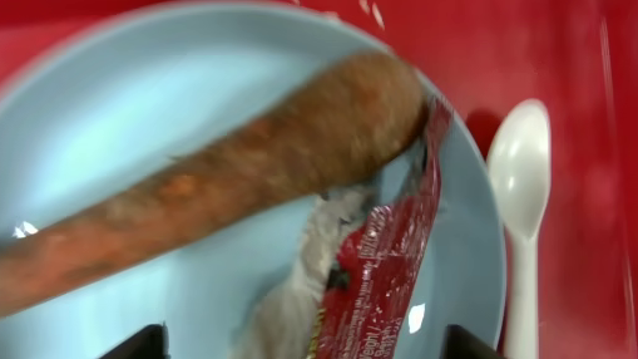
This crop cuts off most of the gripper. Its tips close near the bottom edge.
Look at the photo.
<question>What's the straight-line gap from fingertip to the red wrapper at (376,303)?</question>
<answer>3.0 centimeters</answer>
